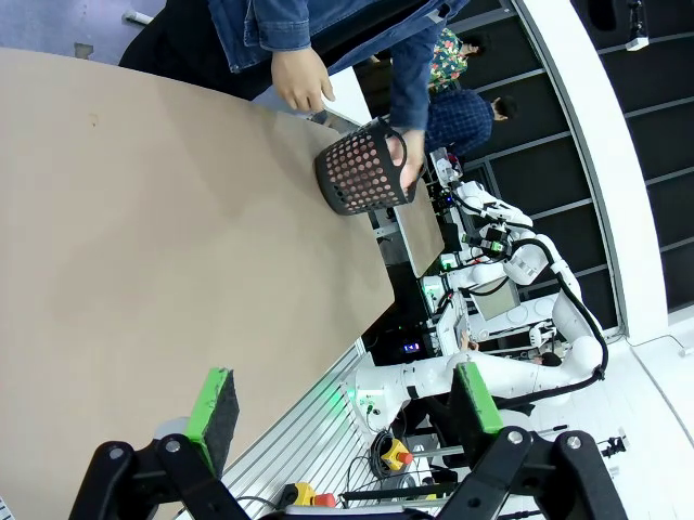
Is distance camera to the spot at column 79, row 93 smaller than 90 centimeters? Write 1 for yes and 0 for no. 1
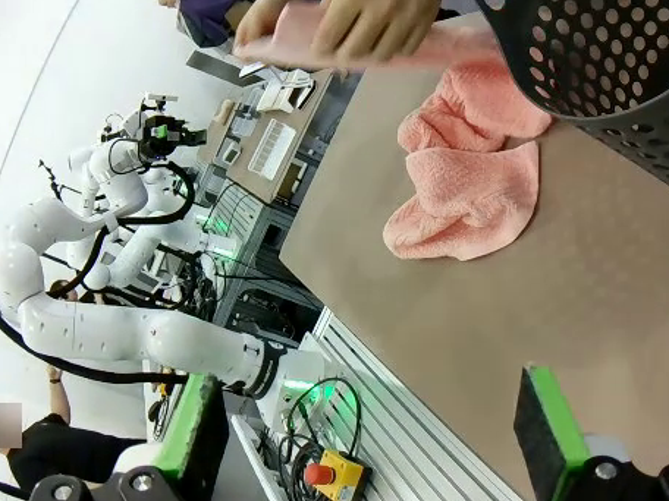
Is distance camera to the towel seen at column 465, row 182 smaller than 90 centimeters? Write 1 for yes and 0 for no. 1
